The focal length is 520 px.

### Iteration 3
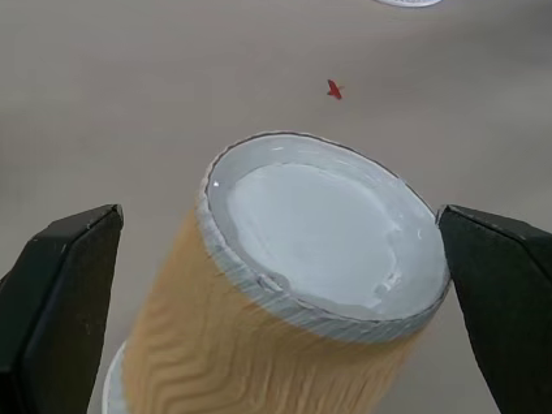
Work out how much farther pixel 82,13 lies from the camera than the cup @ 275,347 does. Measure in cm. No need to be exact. 20 centimeters.
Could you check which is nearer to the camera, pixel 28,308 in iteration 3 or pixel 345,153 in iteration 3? Pixel 28,308 in iteration 3.

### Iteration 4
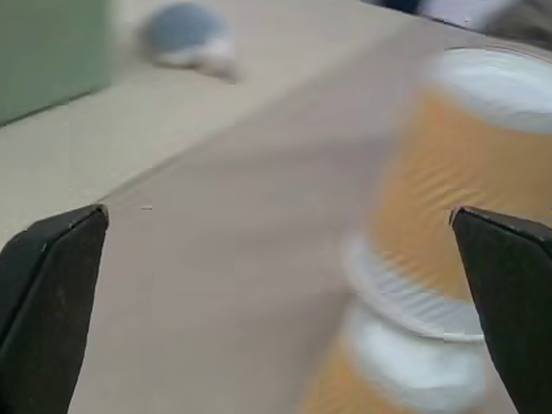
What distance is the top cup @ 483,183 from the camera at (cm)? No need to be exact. 15 centimeters.
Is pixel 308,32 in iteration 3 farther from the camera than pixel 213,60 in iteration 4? No.
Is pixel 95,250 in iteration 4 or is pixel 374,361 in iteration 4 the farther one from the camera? Pixel 374,361 in iteration 4.
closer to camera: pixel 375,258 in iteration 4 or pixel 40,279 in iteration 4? Pixel 40,279 in iteration 4.
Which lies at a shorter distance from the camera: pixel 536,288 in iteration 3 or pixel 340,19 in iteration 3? Pixel 536,288 in iteration 3.
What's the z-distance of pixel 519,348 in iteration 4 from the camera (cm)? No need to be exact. 8 centimeters.
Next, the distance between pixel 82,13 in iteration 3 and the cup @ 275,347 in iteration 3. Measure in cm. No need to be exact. 27 centimeters.
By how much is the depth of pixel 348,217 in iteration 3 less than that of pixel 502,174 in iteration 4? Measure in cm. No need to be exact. 4 centimeters.
